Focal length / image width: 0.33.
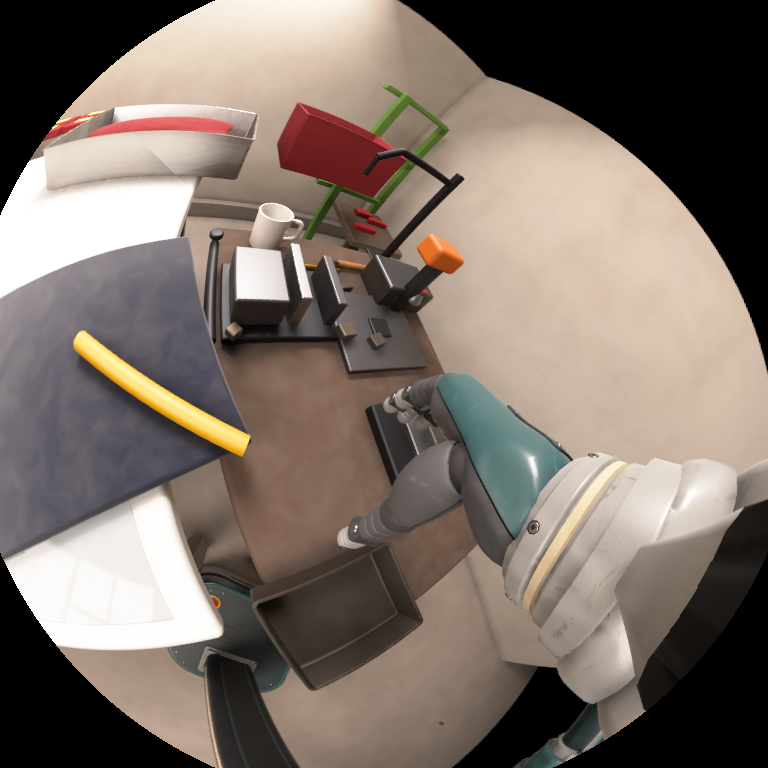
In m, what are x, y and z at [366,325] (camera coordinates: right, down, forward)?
(-0.037, -0.125, 0.531)

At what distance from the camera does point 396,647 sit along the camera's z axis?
776 millimetres

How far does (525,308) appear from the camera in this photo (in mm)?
966

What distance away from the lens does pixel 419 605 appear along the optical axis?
968mm

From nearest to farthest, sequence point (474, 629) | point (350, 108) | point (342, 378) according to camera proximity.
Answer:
point (342, 378) < point (350, 108) < point (474, 629)

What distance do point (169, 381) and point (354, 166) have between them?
2.969 feet

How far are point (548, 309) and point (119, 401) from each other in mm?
1269

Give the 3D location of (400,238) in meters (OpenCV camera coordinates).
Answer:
(0.047, -0.417, 0.642)

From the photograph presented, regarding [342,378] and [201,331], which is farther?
[342,378]

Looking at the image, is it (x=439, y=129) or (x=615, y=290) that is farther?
(x=439, y=129)

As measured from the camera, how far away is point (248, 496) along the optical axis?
279 millimetres

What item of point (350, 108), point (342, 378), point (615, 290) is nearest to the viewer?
point (342, 378)

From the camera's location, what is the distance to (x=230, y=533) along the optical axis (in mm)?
708

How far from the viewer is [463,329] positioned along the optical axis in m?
1.227

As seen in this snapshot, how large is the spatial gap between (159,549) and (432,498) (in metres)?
0.291

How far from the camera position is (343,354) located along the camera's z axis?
467mm

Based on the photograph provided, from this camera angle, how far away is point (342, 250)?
2.073 feet

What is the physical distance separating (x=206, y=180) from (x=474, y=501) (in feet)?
6.545

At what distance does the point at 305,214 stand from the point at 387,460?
6.469ft

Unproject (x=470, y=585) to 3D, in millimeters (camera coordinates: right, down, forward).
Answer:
(555, 1294, 1195)

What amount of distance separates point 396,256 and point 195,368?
4.040 ft

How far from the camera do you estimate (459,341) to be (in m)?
1.254

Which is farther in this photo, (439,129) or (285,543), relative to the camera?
(439,129)
